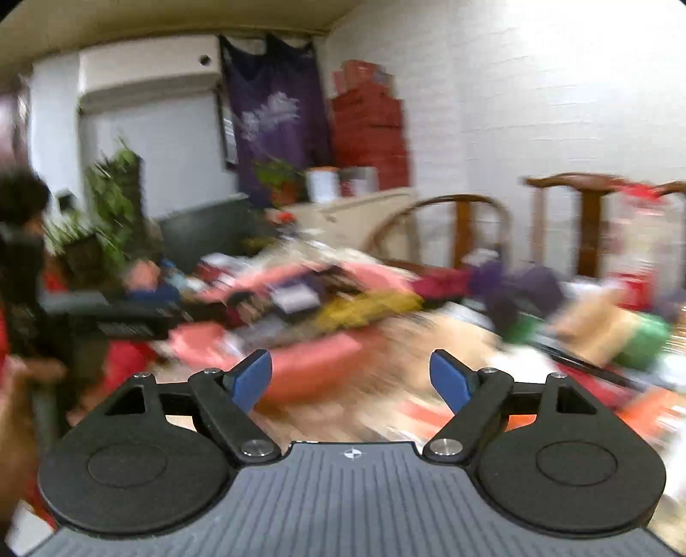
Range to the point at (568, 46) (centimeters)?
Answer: Approximately 81 centimeters
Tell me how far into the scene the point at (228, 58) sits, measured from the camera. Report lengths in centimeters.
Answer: Approximately 140 centimeters
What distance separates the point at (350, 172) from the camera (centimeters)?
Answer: Approximately 150 centimeters
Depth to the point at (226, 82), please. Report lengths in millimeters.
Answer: Approximately 1483 millimeters
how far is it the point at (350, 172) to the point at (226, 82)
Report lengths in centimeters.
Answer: Approximately 93 centimeters
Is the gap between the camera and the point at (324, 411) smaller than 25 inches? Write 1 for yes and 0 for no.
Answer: 1
